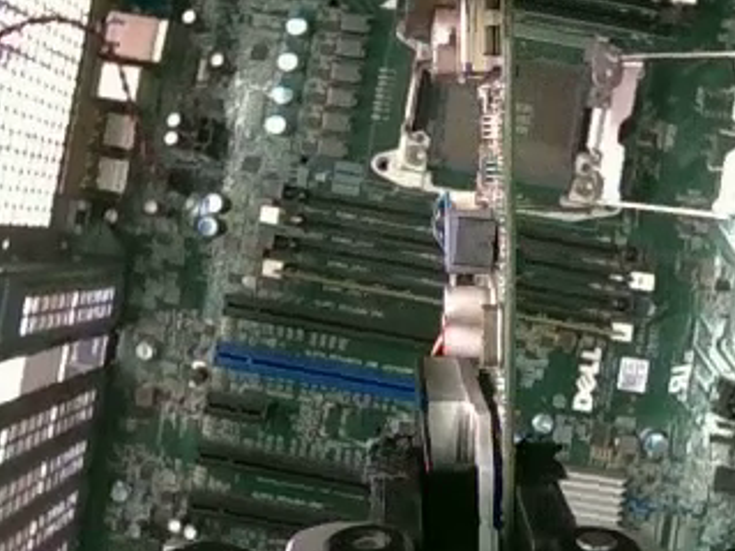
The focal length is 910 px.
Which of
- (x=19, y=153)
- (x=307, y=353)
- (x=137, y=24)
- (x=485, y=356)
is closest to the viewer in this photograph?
(x=485, y=356)

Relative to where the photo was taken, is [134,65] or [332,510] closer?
[134,65]

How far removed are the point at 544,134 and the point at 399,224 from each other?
0.227 ft

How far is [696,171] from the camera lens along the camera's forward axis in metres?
0.361

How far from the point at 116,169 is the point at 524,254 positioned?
16.6 centimetres

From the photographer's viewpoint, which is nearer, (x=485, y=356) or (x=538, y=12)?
(x=485, y=356)

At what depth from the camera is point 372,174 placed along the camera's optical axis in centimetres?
37.0

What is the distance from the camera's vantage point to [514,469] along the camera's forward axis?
0.142 m

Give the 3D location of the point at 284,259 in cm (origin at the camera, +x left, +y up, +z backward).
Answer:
(3.3, 0.7, -36.5)

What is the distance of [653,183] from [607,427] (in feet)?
0.329

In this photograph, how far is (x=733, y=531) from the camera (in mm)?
364

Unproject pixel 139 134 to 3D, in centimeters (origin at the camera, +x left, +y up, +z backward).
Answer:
(9.1, 5.7, -36.5)

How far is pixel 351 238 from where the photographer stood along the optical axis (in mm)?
369

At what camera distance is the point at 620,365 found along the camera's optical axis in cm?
36.5

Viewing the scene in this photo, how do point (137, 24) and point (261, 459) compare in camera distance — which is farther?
point (261, 459)

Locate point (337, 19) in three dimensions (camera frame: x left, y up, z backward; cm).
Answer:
(1.2, 10.5, -36.8)

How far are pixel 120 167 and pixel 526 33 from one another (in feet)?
0.563

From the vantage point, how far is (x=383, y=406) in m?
0.373

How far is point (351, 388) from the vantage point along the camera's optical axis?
0.365m

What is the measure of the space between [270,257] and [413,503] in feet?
0.792

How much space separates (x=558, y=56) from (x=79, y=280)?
204 mm

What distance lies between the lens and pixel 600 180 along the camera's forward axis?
35.7 cm

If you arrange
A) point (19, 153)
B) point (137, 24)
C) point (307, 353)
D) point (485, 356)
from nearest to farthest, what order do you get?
point (485, 356) < point (19, 153) < point (137, 24) < point (307, 353)
